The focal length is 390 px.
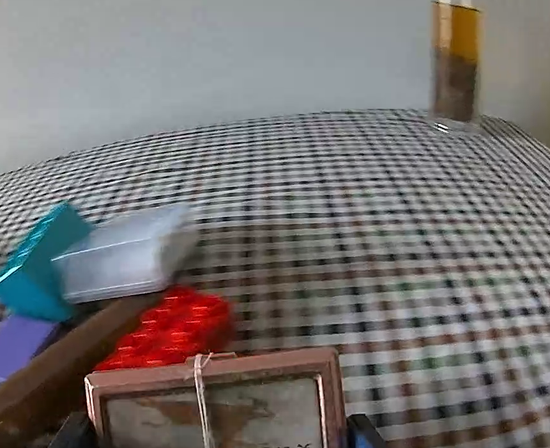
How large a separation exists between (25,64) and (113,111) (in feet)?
0.41

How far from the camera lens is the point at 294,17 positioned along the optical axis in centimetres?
38.2

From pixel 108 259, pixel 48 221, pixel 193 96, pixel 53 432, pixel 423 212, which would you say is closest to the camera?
pixel 53 432

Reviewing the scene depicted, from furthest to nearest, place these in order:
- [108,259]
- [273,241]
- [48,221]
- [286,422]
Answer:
[273,241] > [48,221] > [108,259] > [286,422]

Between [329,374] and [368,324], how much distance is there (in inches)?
3.16

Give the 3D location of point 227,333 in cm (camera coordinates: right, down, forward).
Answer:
(-2.0, 4.6, 16.1)

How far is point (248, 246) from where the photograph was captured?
0.747 feet

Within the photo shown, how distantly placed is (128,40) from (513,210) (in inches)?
15.42

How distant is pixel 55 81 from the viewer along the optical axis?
378 mm

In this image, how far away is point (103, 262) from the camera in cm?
16.2

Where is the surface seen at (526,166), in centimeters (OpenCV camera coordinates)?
(25.0, -7.1, 33.2)

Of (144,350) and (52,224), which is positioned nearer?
(144,350)

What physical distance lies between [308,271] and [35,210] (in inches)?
9.76

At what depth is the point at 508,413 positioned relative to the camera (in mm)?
128

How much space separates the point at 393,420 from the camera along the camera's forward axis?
0.13m

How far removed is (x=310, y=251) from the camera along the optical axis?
0.722 feet

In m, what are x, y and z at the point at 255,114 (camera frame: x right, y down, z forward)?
(-0.019, -0.125, 0.436)

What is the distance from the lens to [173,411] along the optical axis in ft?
0.30

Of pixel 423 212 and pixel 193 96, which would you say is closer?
pixel 423 212

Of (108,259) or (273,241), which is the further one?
(273,241)

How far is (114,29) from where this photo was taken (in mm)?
362

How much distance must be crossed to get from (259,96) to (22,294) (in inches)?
13.30

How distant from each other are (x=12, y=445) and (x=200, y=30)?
39.9 cm
